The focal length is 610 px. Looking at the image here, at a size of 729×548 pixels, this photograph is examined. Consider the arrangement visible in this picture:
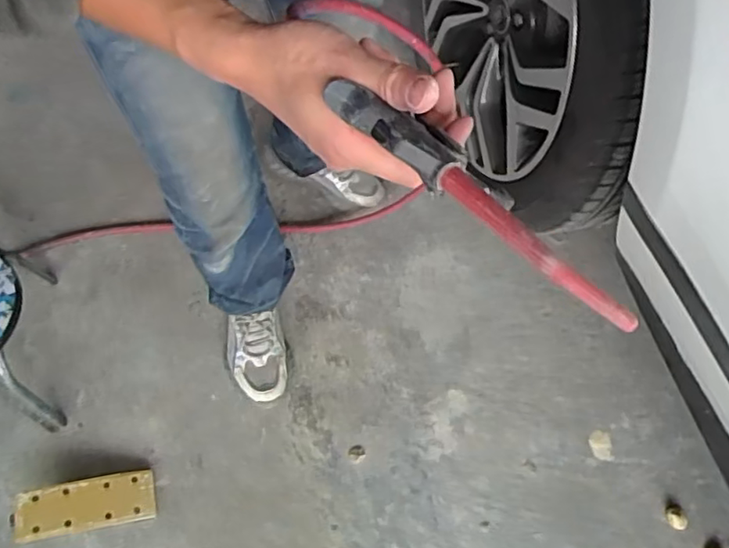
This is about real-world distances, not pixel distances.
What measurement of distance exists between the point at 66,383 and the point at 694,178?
978mm

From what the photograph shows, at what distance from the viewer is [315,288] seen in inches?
46.01

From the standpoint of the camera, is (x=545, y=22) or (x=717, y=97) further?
(x=545, y=22)

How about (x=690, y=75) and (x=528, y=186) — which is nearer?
(x=690, y=75)

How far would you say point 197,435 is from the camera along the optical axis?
1.01 meters

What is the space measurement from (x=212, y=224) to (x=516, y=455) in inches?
24.95

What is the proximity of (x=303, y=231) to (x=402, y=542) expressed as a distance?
0.59 meters

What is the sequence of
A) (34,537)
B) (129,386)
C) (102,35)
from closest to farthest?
(102,35)
(34,537)
(129,386)

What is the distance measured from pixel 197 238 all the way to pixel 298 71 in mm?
524

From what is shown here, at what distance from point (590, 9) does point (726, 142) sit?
28.3cm

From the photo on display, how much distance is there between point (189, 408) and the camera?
1.04m

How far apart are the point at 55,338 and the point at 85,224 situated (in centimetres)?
25.1

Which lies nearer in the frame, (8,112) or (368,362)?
(368,362)

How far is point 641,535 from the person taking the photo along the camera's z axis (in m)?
0.98

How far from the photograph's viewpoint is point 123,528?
36.44 inches

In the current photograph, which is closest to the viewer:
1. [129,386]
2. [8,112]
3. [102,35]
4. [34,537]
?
[102,35]

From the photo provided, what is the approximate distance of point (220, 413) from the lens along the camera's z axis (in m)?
1.03

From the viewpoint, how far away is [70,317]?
110.9 cm

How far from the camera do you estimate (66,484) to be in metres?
0.91

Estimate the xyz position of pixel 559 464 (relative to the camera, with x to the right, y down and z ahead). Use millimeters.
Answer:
(320, 314, 1031)

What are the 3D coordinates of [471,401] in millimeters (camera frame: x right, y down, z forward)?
(183, 221, 1073)

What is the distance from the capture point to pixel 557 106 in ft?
2.83

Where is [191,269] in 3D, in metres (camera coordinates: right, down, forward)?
(-0.338, -0.009, 1.174)
